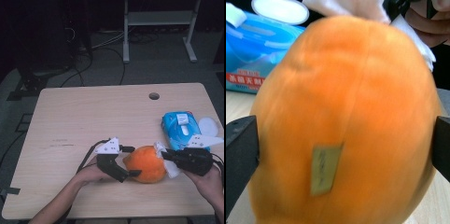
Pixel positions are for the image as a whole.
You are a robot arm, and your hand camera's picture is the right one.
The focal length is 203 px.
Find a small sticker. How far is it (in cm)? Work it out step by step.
Pixel: (325, 168)
Edges: (324, 193), (327, 146)
Size in pixels = √((327 − 324)² + (193 − 146)²) = 47 px
Physical size ≈ 1.9 cm
Depth = focal length × physical size ÷ size in pixels = 203 × 1.9 ÷ 47 = 8.2 cm
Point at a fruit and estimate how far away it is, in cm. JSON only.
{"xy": [344, 121], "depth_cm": 7.7}
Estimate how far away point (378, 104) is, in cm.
7.9
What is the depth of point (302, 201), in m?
0.082
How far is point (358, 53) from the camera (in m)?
0.083
